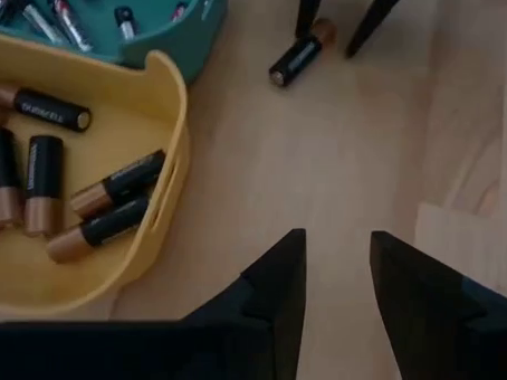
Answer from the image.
The teal tray seen at column 183, row 38 stays where it is. Does the black-and-copper cylindrical battery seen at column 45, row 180 need to be moved left or right to reach it?
A. left B. right
B.

Horizontal position check: is the yellow tray seen at column 5, row 278 right or left of the teal tray seen at column 183, row 38 in the image?
A. left B. right
A.

When the teal tray seen at column 183, row 38 is moved to the black-and-copper cylindrical battery, is the motion up or down in the image?
A. up B. down
B.

On screen, must the teal tray seen at column 183, row 38 move down or up to reach the yellow tray seen at column 5, row 278?
A. up B. down
B.

